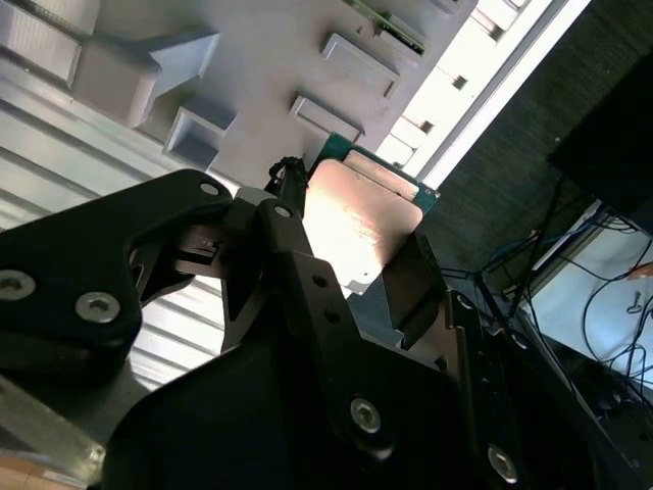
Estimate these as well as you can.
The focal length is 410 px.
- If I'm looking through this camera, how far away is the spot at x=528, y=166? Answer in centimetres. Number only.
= 120.7
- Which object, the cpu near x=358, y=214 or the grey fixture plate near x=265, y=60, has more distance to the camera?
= grey fixture plate
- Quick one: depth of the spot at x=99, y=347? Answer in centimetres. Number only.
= 6.1
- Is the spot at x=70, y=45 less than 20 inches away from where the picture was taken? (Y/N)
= Y.
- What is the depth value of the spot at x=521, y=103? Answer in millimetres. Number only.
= 1109
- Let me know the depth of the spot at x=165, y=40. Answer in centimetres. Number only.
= 20.4
